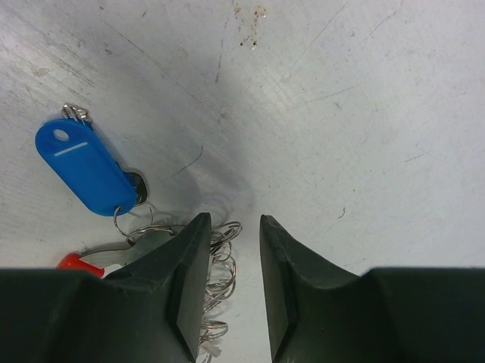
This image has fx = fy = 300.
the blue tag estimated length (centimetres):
4.9
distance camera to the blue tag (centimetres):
11.9
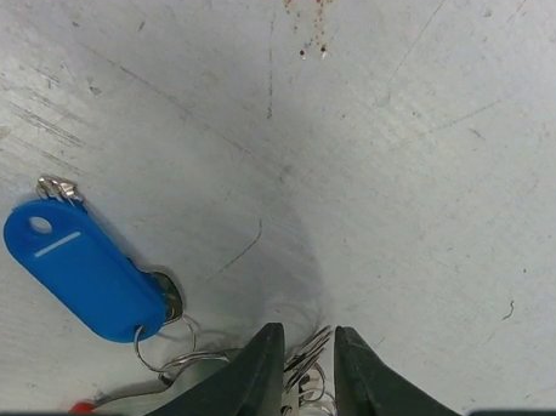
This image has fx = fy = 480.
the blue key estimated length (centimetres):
4.9
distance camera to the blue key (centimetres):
12.3
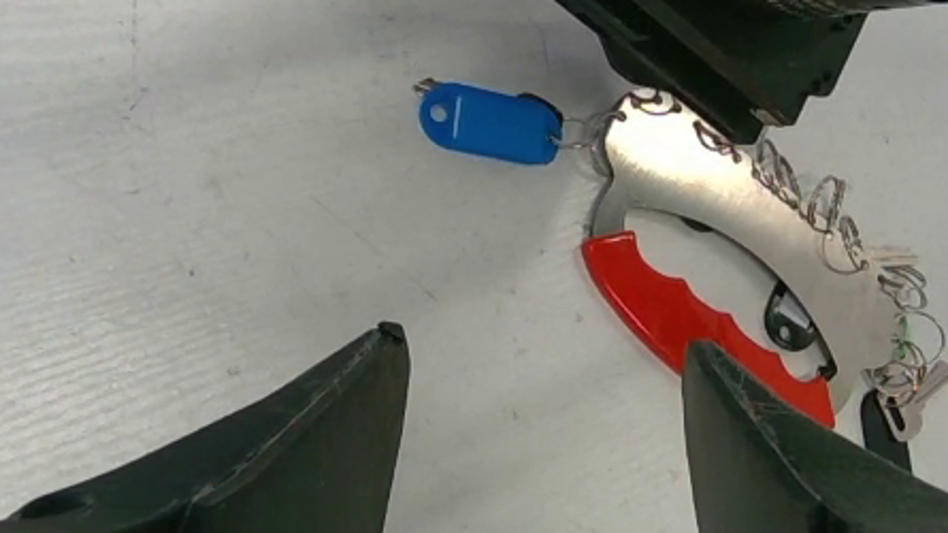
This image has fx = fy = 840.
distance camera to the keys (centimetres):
34.4
